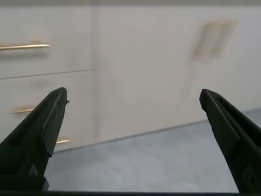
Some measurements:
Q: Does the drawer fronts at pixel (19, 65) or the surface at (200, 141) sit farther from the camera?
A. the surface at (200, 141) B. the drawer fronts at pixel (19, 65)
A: A. the surface at (200, 141)
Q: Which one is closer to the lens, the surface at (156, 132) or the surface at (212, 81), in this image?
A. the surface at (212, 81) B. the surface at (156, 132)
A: A. the surface at (212, 81)
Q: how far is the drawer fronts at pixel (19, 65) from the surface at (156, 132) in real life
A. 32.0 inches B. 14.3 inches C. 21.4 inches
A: A. 32.0 inches
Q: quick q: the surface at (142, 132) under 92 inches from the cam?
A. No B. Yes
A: B. Yes
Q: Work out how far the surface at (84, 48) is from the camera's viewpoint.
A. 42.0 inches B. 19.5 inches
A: B. 19.5 inches
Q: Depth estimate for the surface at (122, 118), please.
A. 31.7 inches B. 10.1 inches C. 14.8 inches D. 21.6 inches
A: A. 31.7 inches
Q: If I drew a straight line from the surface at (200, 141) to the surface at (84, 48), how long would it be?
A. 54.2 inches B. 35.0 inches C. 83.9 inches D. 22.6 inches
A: B. 35.0 inches
